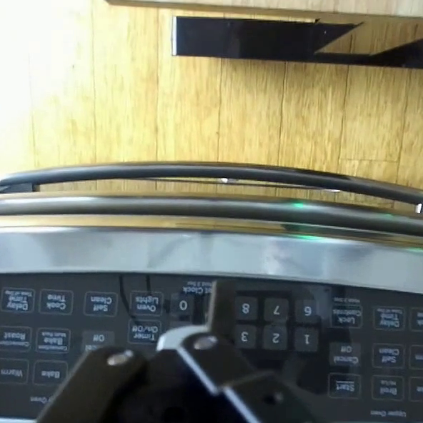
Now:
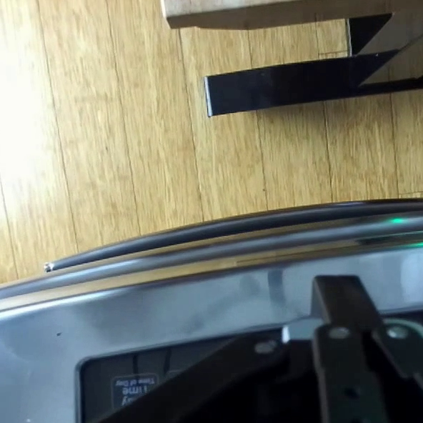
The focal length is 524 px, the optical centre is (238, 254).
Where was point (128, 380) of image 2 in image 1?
[14, 291]
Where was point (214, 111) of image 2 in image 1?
[179, 52]
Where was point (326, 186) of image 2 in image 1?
[274, 140]
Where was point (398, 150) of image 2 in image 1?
[346, 117]
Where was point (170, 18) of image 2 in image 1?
out of view
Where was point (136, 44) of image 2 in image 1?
out of view
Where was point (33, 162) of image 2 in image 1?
[0, 67]
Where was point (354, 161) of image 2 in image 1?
[305, 120]
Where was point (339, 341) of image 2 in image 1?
on the gripper
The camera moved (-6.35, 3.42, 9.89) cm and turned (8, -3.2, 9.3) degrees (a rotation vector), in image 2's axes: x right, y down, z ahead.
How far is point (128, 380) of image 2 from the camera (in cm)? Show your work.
Same point in image 1: (14, 291)
Lens distortion: small
Corrected for the turn = (14, 291) rotated by (-8, 3.2, -9.3) degrees = (58, 398)
Disparity in x = 58 - 128 = -70 px
Pixels from centre = 58 - 238 = -180 px
Depth = (focal length * move right - pixels from centre * move ahead) / disparity = (524 * (-6.35) - (-180) * 9.89) / (-70) = (-3327.4 - (-1780.2)) / (-70) = -1547.2 / (-70) = 22.1 cm
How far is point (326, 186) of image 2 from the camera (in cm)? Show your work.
Same point in image 1: (274, 140)
Lens distortion: small
Corrected for the turn = (274, 140) rotated by (-8, 3.2, -9.3) degrees = (290, 208)
Disparity in x = 290 - 326 = -36 px
Pixels from centre = 290 - 238 = 52 px
Depth = (focal length * move right - pixels from centre * move ahead) / disparity = (524 * (-6.35) - 52 * 9.89) / (-36) = (-3327.4 - 514.28) / (-36) = -3841.68 / (-36) = 106.7 cm
